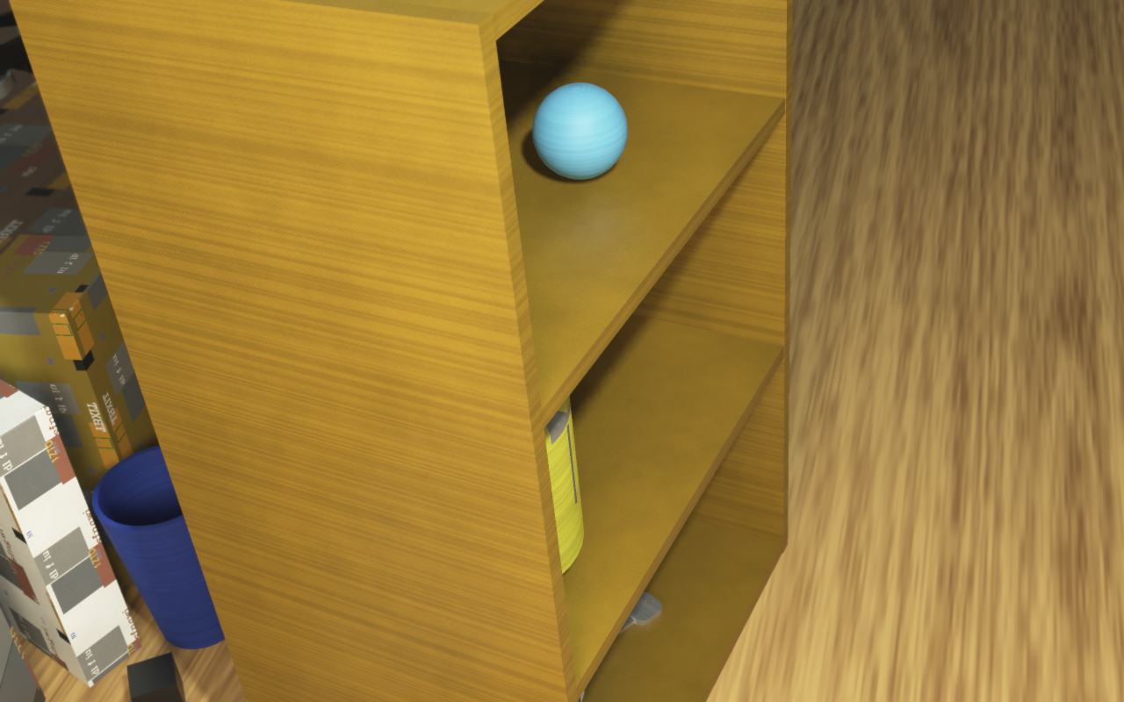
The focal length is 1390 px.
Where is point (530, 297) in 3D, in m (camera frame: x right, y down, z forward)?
(-0.012, -0.020, 0.520)

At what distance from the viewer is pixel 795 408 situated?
2.970 feet

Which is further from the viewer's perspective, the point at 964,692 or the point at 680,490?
the point at 964,692

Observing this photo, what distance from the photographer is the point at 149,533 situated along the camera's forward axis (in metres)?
0.716

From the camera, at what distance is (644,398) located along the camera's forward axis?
690mm

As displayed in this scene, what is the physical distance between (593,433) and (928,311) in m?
0.396

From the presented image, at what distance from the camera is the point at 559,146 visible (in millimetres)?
565

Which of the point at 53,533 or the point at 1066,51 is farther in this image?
the point at 1066,51

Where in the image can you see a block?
(155,680)

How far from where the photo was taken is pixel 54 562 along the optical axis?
71.7 cm

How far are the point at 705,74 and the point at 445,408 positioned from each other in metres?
0.249

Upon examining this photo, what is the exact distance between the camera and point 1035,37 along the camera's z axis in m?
1.317

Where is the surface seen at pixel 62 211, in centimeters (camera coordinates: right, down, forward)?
(-90.6, -25.4, 253.0)

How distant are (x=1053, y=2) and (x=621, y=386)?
893 millimetres

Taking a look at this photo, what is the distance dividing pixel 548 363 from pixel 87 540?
35.8 cm

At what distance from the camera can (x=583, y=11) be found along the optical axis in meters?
0.655

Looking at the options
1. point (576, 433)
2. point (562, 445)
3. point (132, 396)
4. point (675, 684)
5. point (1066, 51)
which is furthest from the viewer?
point (1066, 51)

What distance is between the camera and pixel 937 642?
738 millimetres
